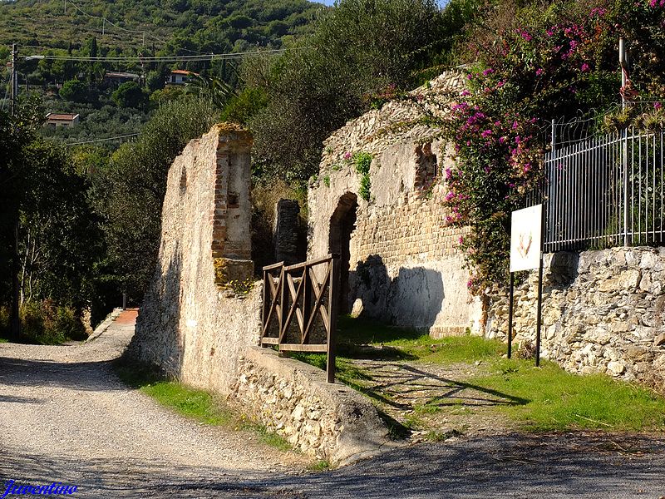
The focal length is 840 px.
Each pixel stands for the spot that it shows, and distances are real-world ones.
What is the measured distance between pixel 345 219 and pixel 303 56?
12234mm

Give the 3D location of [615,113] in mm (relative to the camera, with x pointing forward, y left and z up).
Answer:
(10758, -3635, 1746)

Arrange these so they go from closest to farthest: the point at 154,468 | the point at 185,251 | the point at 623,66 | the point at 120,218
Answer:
the point at 154,468
the point at 623,66
the point at 185,251
the point at 120,218

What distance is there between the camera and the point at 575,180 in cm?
1003

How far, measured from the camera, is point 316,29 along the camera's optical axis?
30.3 m

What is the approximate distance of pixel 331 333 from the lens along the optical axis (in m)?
8.42

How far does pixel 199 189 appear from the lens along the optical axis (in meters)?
14.1

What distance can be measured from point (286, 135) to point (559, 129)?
1772cm

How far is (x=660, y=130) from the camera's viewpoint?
8.85 m

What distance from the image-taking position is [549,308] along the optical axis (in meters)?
10.3

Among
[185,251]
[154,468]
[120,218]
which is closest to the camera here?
[154,468]

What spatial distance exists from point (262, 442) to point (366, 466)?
251 centimetres

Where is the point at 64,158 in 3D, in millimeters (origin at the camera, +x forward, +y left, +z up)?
(25281, 8092, 2747)

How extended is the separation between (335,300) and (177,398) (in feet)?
15.7

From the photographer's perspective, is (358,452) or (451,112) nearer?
(358,452)

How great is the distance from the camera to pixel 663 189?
875 cm

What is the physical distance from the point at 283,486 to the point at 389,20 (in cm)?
2360

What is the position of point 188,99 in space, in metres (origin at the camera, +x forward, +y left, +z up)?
(36.84, 6.34, 6.60)

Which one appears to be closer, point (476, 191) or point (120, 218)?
point (476, 191)

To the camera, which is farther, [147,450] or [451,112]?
[451,112]

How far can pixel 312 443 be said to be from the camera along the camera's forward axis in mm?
7824

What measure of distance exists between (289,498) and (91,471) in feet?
7.92

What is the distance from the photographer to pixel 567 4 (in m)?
16.5
